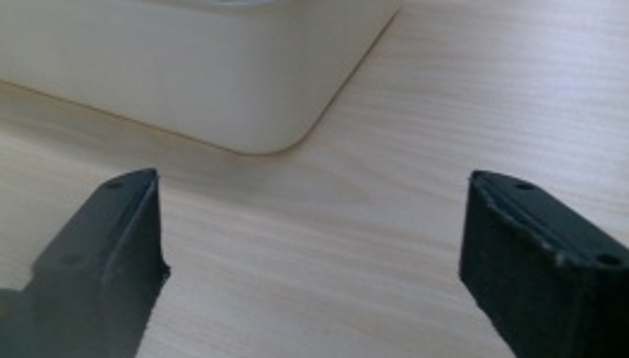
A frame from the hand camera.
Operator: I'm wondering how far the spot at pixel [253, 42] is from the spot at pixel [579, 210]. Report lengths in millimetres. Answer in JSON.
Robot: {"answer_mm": 141}
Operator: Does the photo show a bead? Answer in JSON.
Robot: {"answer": false}
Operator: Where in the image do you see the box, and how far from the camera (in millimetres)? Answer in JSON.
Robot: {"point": [154, 75], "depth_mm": 218}
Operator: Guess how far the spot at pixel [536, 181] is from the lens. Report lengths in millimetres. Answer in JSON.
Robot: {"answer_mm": 223}
